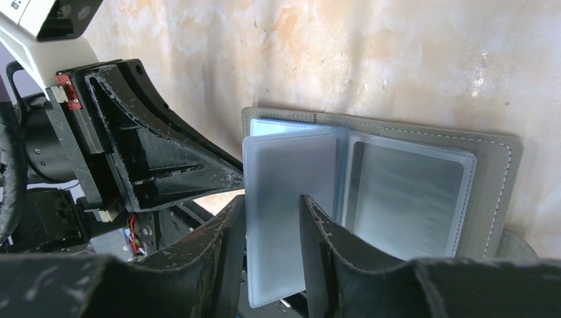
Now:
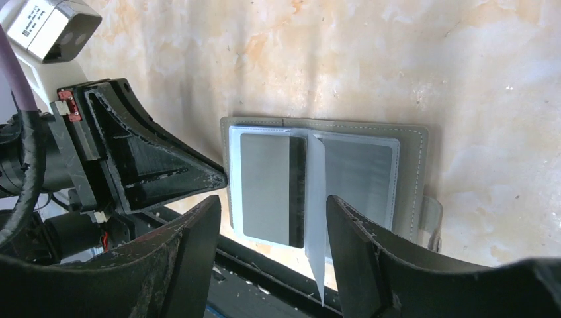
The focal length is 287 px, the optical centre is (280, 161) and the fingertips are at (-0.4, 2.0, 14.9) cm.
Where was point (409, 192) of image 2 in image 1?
[483, 225]
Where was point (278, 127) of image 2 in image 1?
[309, 124]
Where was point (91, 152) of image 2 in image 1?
[94, 144]
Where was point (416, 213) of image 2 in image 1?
[490, 253]
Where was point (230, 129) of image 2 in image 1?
[252, 123]
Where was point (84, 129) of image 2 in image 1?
[85, 119]
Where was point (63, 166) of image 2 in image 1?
[65, 158]
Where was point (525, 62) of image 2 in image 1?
out of view
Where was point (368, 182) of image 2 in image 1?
[423, 205]
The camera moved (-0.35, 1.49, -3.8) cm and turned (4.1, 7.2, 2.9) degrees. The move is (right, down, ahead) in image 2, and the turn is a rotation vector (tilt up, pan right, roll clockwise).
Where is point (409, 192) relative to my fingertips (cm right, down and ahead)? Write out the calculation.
In image 1: (483, 225)
Lens distortion: small
Corrected for the turn = (483, 225) rotated by (-4.1, -7.2, -2.9) degrees = (439, 232)
Shift in y = 232 - 192 = 40 px
Pixels from centre = 232 - 161 = 71 px
Depth = (focal length * move down - pixels from centre * move ahead) / shift = (287 * 1.49 - 71 * (-3.8)) / 40 = (427.63 - (-269.8)) / 40 = 697.43 / 40 = 17.4 cm
Right of the camera = (x - centre x) * depth / focal length = (409 - 280) * 17.4 / 287 = 7.8 cm
Down from the camera = (y - centre y) * depth / focal length = (192 - 161) * 17.4 / 287 = 1.9 cm
From the fingertips = (right, down, depth) - fingertips = (7.8, 1.9, 17.4) - (-0.4, 2.0, 14.9) = (8.2, -0.1, 2.5) cm
Would closing now pinch that exact spot? no
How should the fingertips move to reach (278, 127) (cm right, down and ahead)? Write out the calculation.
In image 1: (309, 124)
Lens distortion: small
Corrected for the turn = (309, 124) rotated by (-4.1, -7.2, -2.9) degrees = (271, 144)
Shift in y = 144 - 127 = 17 px
Pixels from centre = 144 - 161 = -17 px
Depth = (focal length * move down - pixels from centre * move ahead) / shift = (287 * 1.49 - (-17) * (-3.8)) / 17 = (427.63 - 64.6) / 17 = 363.03 / 17 = 21.4 cm
Right of the camera = (x - centre x) * depth / focal length = (278 - 280) * 21.4 / 287 = -0.1 cm
Down from the camera = (y - centre y) * depth / focal length = (127 - 161) * 21.4 / 287 = -2.5 cm
From the fingertips = (right, down, depth) - fingertips = (-0.1, -2.5, 21.4) - (-0.4, 2.0, 14.9) = (0.3, -4.5, 6.5) cm
Would closing now pinch that exact spot? no
